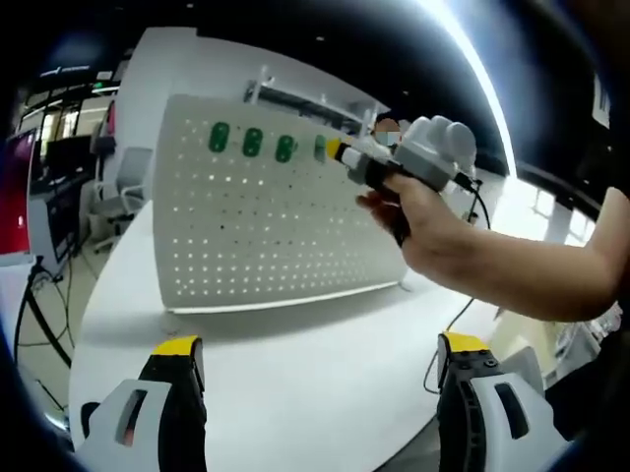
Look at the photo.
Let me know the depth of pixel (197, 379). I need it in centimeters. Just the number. 6.7
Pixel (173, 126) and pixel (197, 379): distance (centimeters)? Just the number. 29.2
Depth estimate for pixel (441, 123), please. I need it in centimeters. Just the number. 15.0
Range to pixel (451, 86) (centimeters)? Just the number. 196.5
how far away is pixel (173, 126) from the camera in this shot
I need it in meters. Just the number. 0.202
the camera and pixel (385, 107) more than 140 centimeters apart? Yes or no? yes
